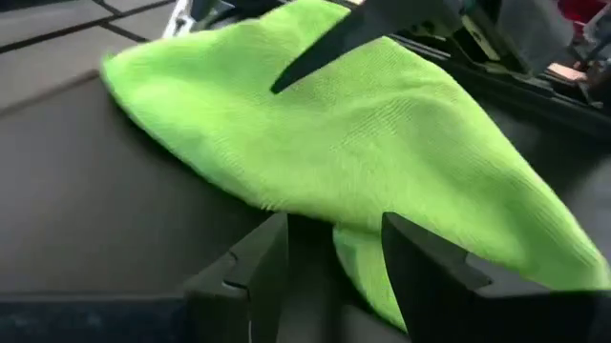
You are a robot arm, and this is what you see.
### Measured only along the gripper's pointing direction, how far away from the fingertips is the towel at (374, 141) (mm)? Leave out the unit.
40

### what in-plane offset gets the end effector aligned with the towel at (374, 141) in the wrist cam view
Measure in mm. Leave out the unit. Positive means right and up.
(20, 20)

